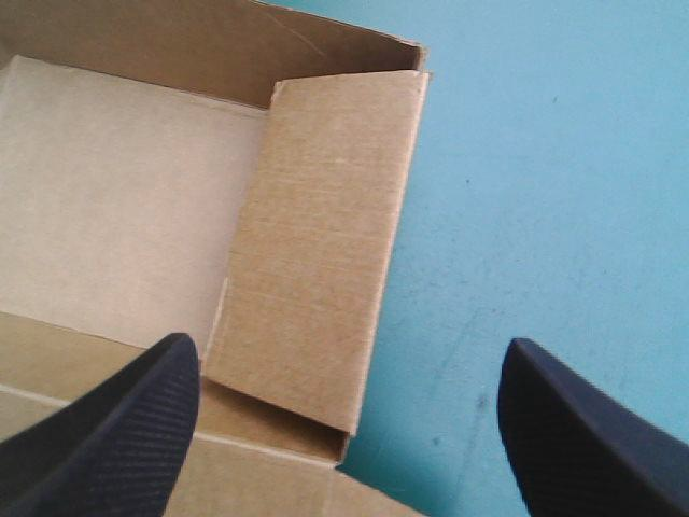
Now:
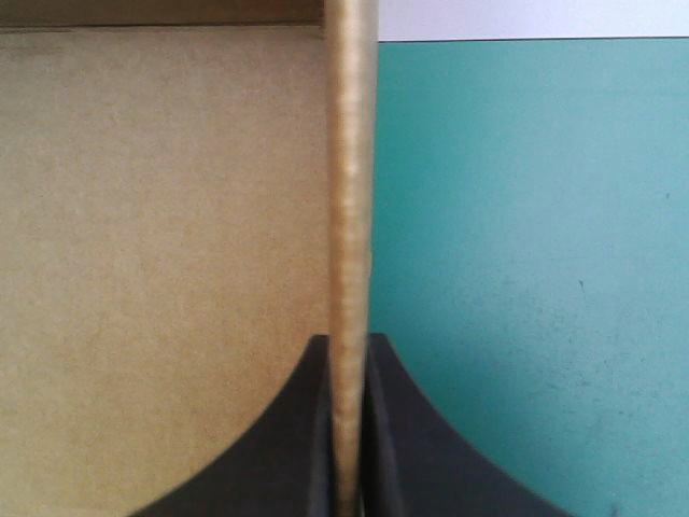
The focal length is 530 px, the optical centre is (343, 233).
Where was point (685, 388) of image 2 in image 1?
[550, 288]
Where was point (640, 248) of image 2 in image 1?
[525, 151]
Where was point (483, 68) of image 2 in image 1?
out of view
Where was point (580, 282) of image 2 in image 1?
[467, 182]
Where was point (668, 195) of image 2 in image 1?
[556, 101]
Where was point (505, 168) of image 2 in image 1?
hidden
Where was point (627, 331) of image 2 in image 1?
[505, 232]
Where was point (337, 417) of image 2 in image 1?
moved
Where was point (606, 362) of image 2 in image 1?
[484, 262]
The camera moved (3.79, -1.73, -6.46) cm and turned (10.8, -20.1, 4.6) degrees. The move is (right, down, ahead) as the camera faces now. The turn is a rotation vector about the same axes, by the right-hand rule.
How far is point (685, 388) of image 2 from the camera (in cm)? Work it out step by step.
Match in image 1: (550, 288)
Lens distortion: small
With the camera's turn undone = (550, 288) rotated by (-10.8, 20.1, -4.6) degrees = (837, 390)
Shift in x = 837 − 685 = 152 px
Pixels from centre = 837 − 343 = 494 px
Depth = (focal length × move right − pixels from centre × move ahead) ÷ shift = (530 × 3.79 − 494 × (-6.46)) ÷ 152 = (2008.7 − (-3191.24)) ÷ 152 = 5199.94 ÷ 152 = 34.2 cm
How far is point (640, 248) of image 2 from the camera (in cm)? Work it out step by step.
Match in image 1: (525, 151)
Lens distortion: small
With the camera's turn undone = (525, 151) rotated by (-10.8, 20.1, -4.6) degrees = (763, 220)
Shift in x = 763 − 640 = 123 px
Pixels from centre = 763 − 343 = 420 px
Depth = (focal length × move right − pixels from centre × move ahead) ÷ shift = (530 × 3.79 − 420 × (-6.46)) ÷ 123 = (2008.7 − (-2713.2)) ÷ 123 = 4721.9 ÷ 123 = 38.4 cm
